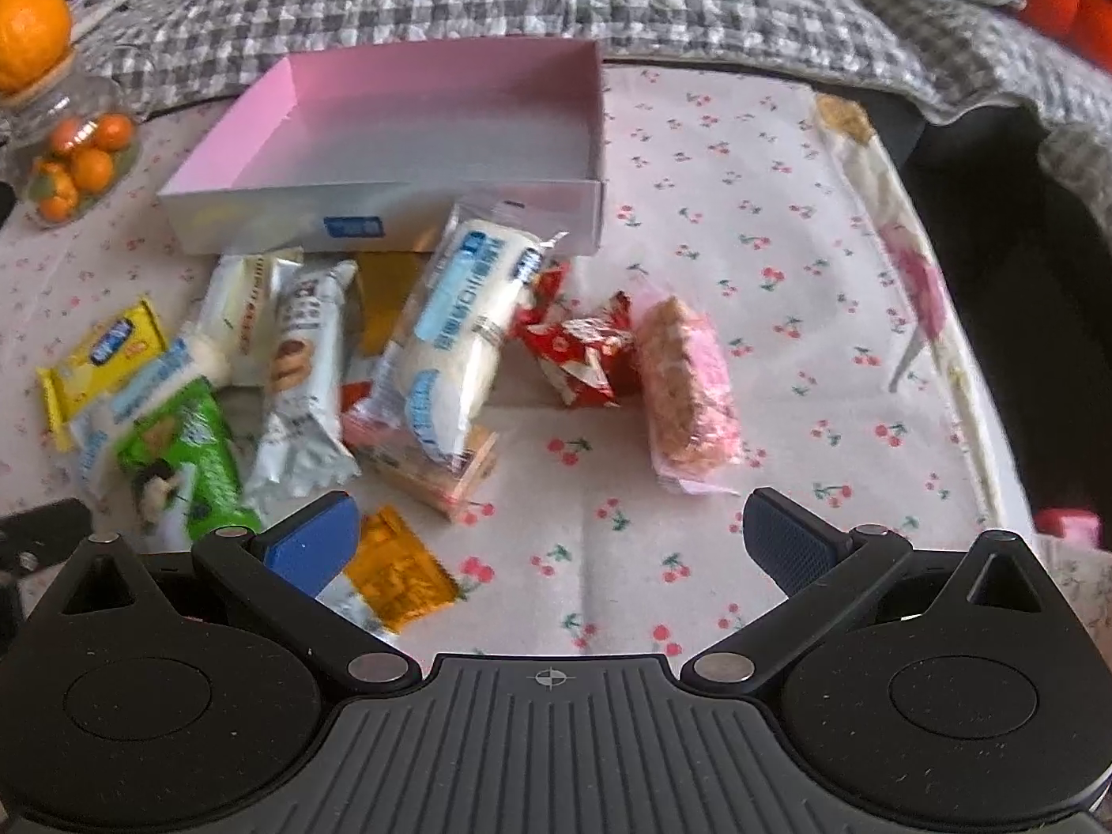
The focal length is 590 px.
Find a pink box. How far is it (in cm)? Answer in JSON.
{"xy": [347, 150], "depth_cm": 37.8}
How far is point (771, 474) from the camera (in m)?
0.238
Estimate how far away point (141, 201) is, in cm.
37.5
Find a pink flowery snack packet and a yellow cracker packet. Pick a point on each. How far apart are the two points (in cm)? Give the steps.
Pink flowery snack packet: pixel (694, 428), depth ≈ 21.1 cm
Yellow cracker packet: pixel (404, 586), depth ≈ 20.0 cm
Difference across the image ≈ 12.1 cm
Depth difference = 21.1 − 20.0 = 1.1 cm
Straight-line distance = √(difference across the image² + depth difference²) = √(12.1² + 1.1²) = 12.1 cm
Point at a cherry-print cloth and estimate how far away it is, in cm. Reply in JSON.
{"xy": [755, 197], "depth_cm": 34.6}
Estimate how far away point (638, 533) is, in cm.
22.5
